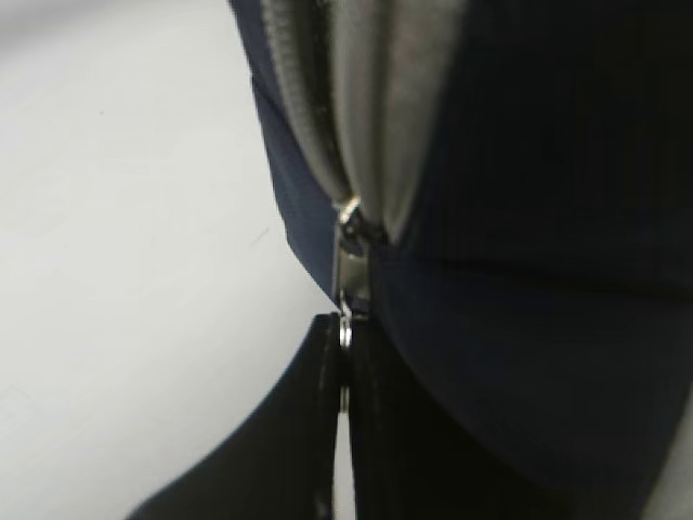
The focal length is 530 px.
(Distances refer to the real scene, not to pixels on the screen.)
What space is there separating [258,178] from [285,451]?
0.592ft

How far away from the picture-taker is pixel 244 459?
2.65 inches

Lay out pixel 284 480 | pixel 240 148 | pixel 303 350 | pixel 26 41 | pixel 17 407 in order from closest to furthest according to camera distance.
pixel 284 480
pixel 303 350
pixel 17 407
pixel 240 148
pixel 26 41

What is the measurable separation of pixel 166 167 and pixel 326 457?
0.210 meters

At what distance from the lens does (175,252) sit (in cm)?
21.9

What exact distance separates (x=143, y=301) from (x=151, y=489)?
70mm

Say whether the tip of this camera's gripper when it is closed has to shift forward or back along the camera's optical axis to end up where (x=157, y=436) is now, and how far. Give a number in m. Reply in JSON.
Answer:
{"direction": "forward", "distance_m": 0.053}

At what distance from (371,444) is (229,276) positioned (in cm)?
14.6

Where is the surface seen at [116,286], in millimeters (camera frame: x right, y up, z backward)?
(-93, -19, -213)

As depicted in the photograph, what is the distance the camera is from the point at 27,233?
0.237 meters

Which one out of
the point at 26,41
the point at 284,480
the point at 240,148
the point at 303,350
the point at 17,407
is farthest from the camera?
the point at 26,41

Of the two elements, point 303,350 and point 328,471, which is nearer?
point 328,471

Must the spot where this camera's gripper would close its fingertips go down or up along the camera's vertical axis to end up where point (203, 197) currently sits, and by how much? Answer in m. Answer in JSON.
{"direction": "up", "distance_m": 0.044}

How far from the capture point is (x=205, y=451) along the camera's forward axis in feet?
0.554

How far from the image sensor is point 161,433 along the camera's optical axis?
0.573 feet

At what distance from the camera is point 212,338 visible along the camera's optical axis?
0.193 m

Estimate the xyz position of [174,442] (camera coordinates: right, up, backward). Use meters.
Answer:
(-0.056, -0.065, -0.172)

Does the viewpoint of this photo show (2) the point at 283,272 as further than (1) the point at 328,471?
Yes

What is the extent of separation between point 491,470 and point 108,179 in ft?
0.767

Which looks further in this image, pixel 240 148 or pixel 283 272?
pixel 240 148

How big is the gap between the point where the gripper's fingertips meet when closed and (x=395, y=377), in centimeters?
3.3

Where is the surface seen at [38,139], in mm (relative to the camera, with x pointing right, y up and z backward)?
(-160, 52, -276)

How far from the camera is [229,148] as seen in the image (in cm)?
25.2

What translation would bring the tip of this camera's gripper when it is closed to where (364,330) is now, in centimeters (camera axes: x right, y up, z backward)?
(0.4, 0.7, 1.4)

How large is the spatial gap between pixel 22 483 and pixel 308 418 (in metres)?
0.146

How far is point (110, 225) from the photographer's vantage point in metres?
0.233

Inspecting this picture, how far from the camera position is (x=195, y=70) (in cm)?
29.5
